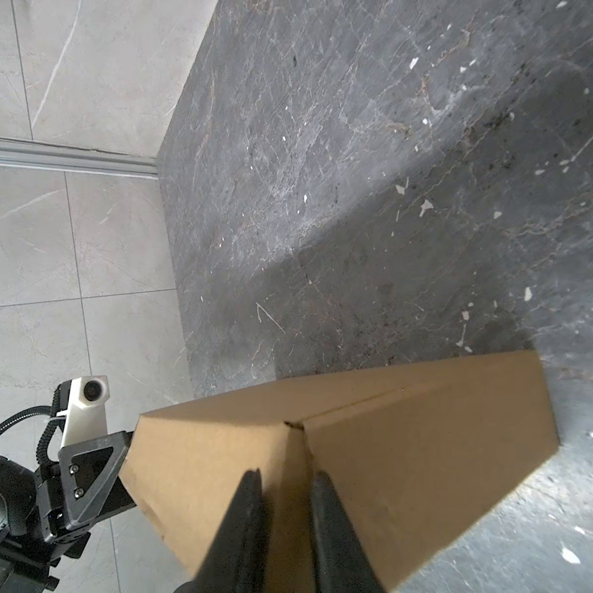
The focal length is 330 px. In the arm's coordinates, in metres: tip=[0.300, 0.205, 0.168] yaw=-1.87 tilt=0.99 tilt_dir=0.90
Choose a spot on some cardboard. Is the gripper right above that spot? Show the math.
Cardboard: pixel (426, 437)
Going straight down, the gripper lands at: (521, 363)
Gap right in the image ~ 0.009 m, ignoring height (the point only appears left of the landing spot because of the viewpoint)
Gap up in the image ~ 0.000 m
Image right, in the arm's axes = (cos(yaw), sin(yaw)) = (cos(-1.87), sin(-1.87)) = (-0.295, -0.956)
Image up, in the arm's axes = (-sin(yaw), cos(yaw)) = (0.956, -0.295)
Move = gap right * image right + gap up * image up = 0.009 * (-0.295, -0.956) + 0.000 * (0.956, -0.295) = (-0.003, -0.009) m
Goal = tip + move = (0.300, 0.205) + (-0.003, -0.009) = (0.297, 0.196) m
Length of the move = sqrt((-0.003)**2 + (-0.009)**2) = 0.009 m
Lined up (within 0.02 m)? 0.009 < 0.02, so yes
